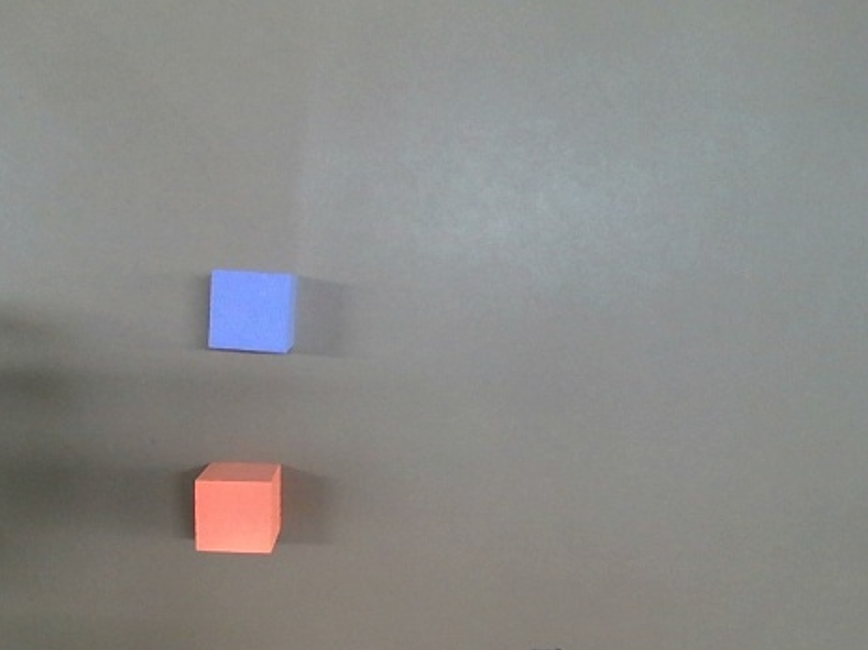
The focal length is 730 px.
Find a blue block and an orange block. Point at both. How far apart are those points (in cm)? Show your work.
Blue block: at (254, 304), depth ≈ 55.1 cm
Orange block: at (237, 493), depth ≈ 57.9 cm
Difference in the image plane ≈ 14.8 cm
Depth difference = 57.9 - 55.1 = 2.8 cm
Total distance = √(difference in the image plane² + depth difference²) = √(14.8² + 2.8²) = 15.1 cm
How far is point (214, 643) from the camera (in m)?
0.669
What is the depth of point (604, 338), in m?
0.611
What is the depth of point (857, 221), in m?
0.589
